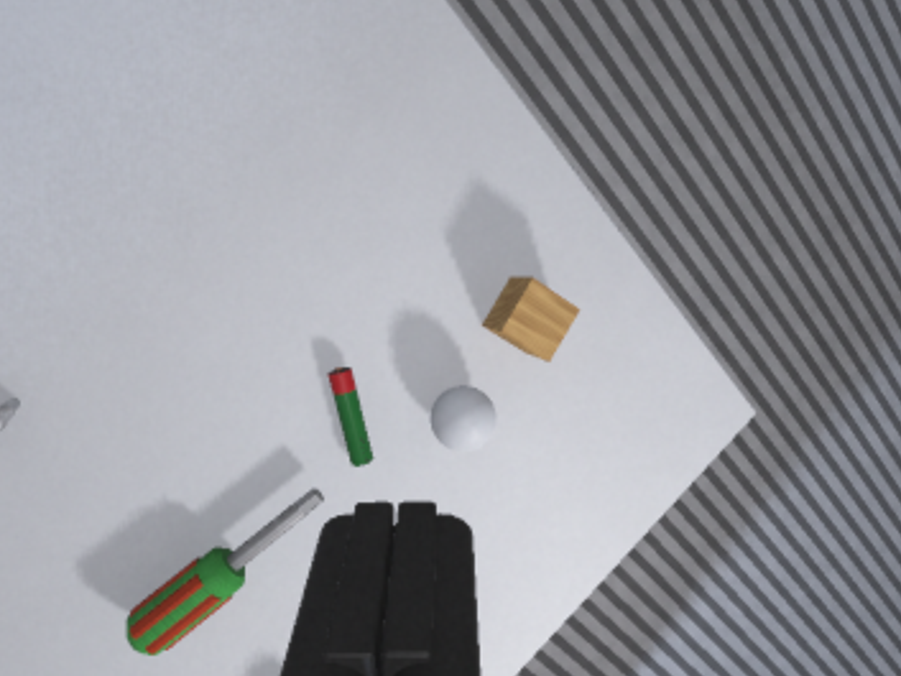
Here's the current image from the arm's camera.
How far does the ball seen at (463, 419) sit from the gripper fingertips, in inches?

About 4.7in.

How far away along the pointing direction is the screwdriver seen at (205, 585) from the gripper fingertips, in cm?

About 7.0cm.

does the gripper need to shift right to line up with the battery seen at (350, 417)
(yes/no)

No.

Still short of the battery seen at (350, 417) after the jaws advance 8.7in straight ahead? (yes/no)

No.

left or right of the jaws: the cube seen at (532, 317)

Right.

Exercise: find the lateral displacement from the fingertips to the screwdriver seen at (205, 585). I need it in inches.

Left: 3.6in.

